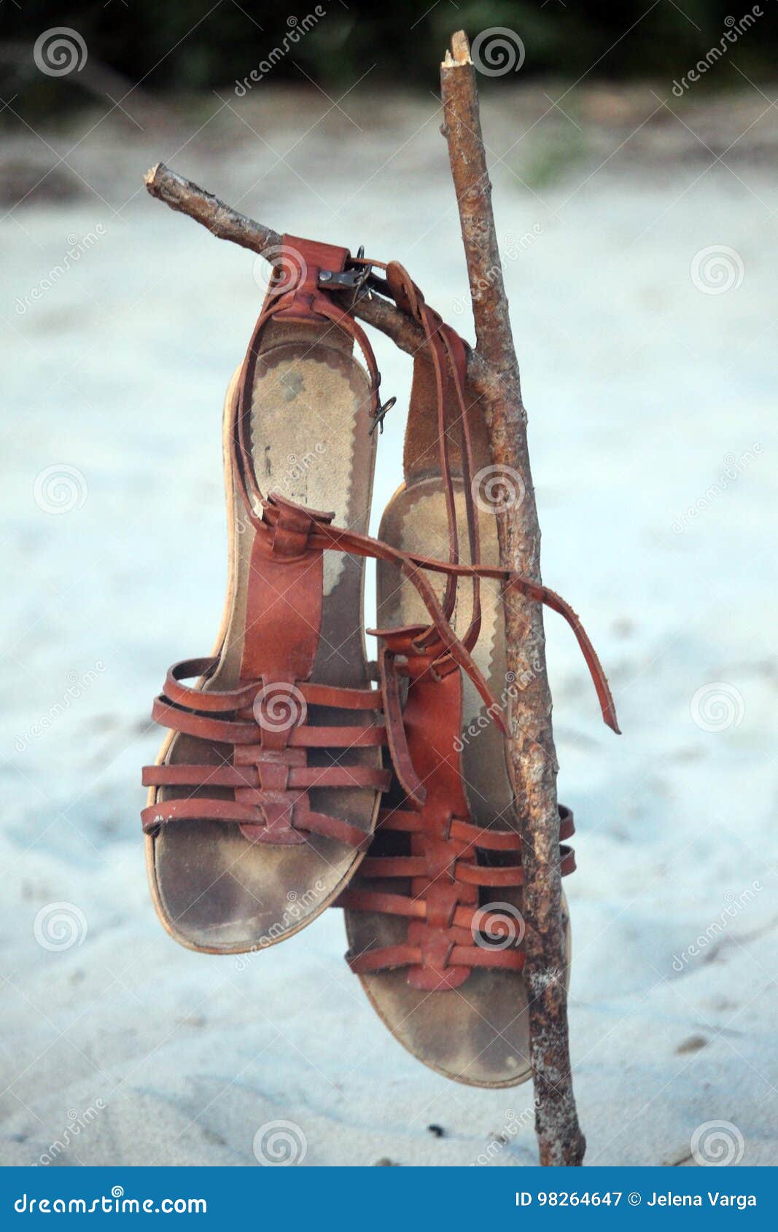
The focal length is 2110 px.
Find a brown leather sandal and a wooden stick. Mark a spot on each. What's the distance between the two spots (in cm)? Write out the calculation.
Brown leather sandal: at (448, 751), depth ≈ 85.1 cm
Wooden stick: at (518, 626), depth ≈ 84.3 cm
Gap across the image ≈ 5.7 cm
Depth gap = 85.1 - 84.3 = 0.8 cm
Total distance = sqrt(gap across the image^2 + depth gap^2) = sqrt(5.7^2 + 0.8^2) = 5.8 cm
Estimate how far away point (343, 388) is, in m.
0.879
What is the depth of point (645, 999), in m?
1.139
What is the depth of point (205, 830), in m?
0.840
